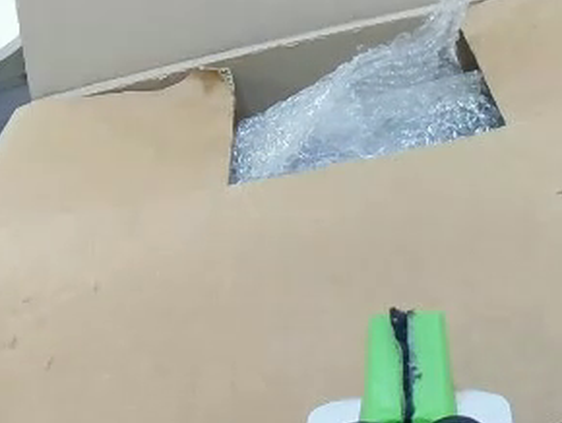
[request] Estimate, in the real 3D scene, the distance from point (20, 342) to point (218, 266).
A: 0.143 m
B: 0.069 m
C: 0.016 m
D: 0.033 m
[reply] B
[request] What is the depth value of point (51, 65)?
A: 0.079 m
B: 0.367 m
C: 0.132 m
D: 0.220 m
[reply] B
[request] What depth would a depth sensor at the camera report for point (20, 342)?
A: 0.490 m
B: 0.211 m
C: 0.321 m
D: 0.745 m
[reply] B
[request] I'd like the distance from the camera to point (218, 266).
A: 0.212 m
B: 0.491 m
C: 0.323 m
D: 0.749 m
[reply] A
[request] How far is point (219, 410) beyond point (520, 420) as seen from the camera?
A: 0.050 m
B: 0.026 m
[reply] B
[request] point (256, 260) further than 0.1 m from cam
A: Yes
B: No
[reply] A
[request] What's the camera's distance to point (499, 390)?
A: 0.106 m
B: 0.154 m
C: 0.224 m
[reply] B
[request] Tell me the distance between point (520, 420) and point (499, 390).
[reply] 0.010 m.
